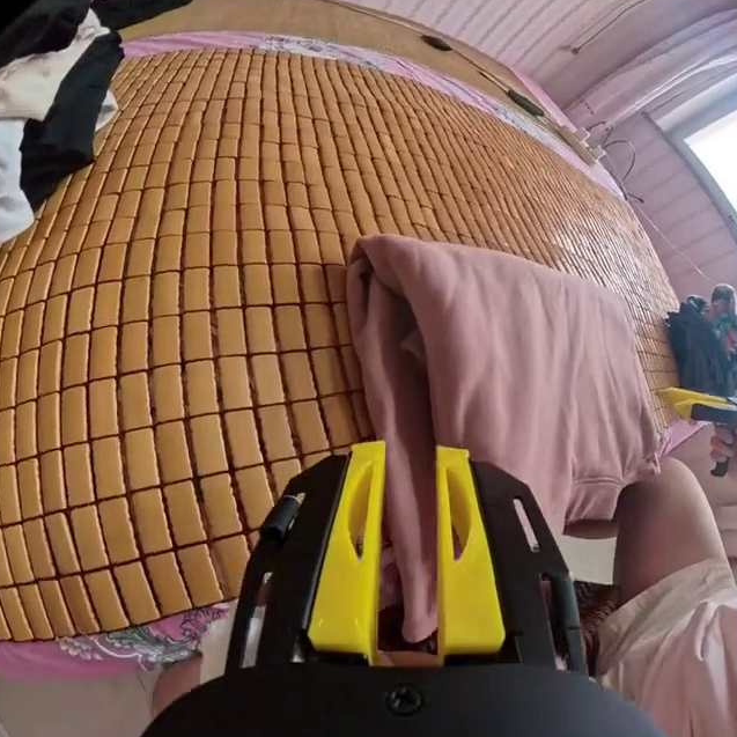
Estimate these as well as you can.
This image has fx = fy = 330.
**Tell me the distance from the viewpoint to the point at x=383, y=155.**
~38.4 cm

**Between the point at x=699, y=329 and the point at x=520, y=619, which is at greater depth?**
The point at x=699, y=329

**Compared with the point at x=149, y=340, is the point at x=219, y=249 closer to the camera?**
No

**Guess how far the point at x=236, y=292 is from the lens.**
~23.6 cm

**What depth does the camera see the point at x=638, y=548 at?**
~32.2 cm

